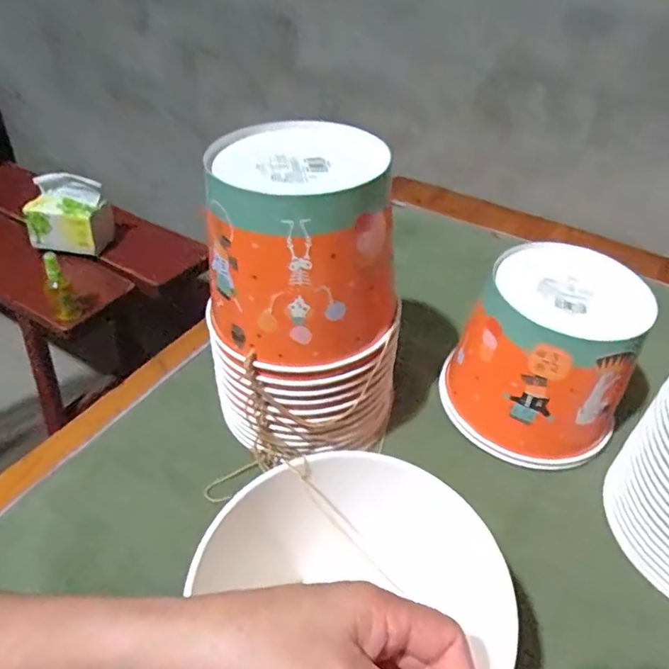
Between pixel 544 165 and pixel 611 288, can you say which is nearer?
pixel 611 288

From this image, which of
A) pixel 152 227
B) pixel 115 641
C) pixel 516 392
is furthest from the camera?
pixel 152 227

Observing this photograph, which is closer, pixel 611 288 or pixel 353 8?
pixel 611 288

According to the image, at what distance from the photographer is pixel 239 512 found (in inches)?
12.21

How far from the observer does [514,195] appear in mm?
812

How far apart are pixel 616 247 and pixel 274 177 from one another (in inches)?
23.64

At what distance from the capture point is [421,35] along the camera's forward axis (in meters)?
0.808

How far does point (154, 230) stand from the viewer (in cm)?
120.6

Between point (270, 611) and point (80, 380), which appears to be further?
point (80, 380)

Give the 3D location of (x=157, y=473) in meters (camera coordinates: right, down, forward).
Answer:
(-0.171, 0.134, 0.524)

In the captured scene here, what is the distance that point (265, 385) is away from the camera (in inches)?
16.74

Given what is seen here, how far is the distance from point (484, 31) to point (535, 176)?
21.0cm

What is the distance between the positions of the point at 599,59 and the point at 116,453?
0.734 m

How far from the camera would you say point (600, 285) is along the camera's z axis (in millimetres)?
472

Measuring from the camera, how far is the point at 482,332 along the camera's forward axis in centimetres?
47.2

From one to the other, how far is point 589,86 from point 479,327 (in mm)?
442

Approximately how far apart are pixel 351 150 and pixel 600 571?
0.371 meters

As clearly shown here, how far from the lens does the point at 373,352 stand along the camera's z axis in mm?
427

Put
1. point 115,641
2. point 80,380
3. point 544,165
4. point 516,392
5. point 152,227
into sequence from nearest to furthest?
point 115,641
point 516,392
point 544,165
point 80,380
point 152,227

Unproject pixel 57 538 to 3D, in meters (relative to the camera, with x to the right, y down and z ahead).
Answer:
(-0.233, 0.172, 0.457)

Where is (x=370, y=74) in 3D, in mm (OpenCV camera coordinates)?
(59, -419, 874)

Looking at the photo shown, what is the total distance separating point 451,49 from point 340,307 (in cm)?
58.9

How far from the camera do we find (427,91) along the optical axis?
0.829 metres
